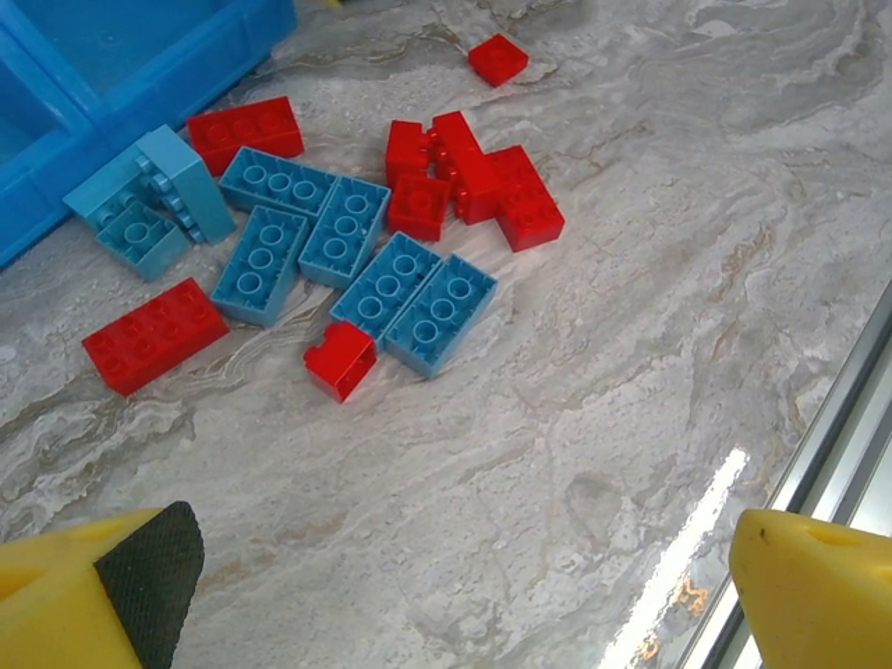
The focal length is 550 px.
If the camera turned toward the red lego at (165, 331) and badly overshot, from which edge of the view would the red lego at (165, 331) leave, right or left?
right

Asked to hand over the left-hand one of the two as seen in the picture, which would you give, the red lego at (165, 331) or the light blue brick at (432, 326)?
the red lego

If the blue tray at (98, 73) gets towed away from the middle of the image, which side goes first, left or right?
left

